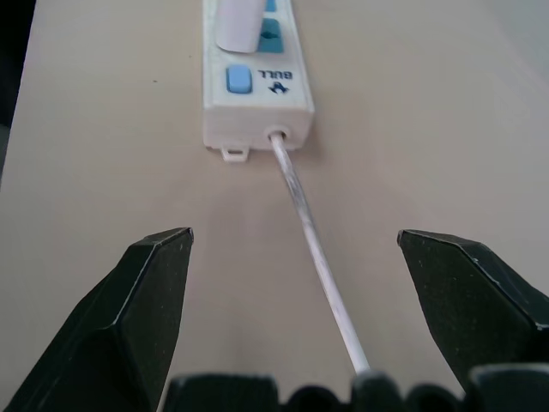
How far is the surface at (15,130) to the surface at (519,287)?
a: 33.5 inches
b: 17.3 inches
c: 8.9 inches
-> c
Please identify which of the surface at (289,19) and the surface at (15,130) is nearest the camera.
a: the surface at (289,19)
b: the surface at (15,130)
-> b
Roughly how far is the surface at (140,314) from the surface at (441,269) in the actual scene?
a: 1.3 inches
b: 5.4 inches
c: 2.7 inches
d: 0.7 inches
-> c
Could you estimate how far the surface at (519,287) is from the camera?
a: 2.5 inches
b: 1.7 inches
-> a
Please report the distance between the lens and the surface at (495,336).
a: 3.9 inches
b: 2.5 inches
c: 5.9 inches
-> b
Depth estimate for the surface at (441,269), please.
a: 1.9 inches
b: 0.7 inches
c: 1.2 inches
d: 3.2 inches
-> d
